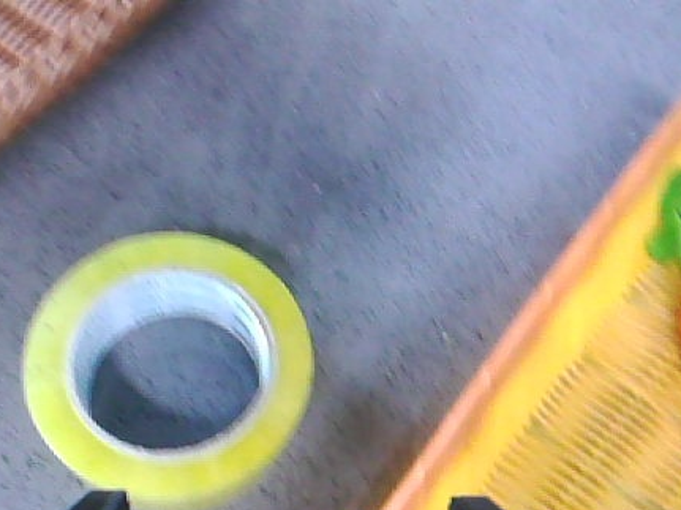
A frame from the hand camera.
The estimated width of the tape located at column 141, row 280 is 11.0 cm.
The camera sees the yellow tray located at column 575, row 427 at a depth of 35.2 cm.
